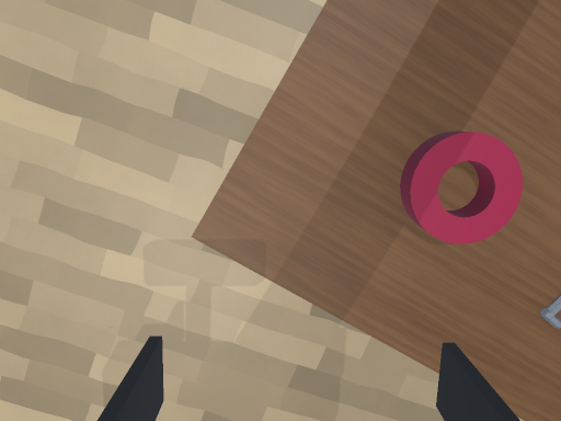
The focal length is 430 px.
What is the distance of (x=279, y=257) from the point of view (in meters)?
0.264

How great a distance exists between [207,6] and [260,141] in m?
0.079

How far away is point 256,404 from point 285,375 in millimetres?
28

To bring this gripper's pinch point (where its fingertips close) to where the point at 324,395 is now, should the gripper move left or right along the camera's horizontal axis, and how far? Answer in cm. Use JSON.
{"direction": "right", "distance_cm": 2.3}

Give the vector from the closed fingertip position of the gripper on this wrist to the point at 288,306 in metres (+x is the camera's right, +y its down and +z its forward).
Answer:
(-0.002, 0.008, 0.132)

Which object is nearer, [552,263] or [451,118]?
[451,118]

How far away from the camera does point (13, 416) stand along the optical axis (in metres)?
0.283

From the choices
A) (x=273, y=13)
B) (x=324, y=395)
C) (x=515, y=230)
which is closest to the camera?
(x=273, y=13)

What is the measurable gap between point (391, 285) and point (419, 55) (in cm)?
13.8

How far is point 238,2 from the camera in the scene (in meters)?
0.236

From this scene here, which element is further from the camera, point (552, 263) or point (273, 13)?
point (552, 263)

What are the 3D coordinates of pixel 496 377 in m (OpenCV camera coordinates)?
(0.144, 0.111, 0.286)

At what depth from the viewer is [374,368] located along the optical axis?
0.933 feet

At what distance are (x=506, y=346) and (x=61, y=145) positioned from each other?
0.304m

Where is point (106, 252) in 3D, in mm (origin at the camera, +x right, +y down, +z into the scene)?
(-106, 26, 262)

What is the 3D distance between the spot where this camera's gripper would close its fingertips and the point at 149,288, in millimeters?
154

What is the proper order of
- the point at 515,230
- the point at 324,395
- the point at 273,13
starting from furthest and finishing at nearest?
the point at 324,395, the point at 515,230, the point at 273,13

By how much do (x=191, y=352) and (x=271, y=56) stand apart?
189 mm

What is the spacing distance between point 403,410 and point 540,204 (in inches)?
6.32

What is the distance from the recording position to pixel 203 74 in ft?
0.797

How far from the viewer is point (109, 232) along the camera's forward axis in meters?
0.260

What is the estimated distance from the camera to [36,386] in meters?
0.279

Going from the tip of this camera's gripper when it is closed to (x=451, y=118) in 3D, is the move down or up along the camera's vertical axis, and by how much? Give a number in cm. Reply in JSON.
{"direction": "up", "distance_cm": 10.6}

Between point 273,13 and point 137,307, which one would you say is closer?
point 273,13

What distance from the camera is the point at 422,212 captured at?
0.794ft

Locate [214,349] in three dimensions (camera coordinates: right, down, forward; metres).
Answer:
(-0.043, 0.089, 0.278)

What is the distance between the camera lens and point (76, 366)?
277 millimetres
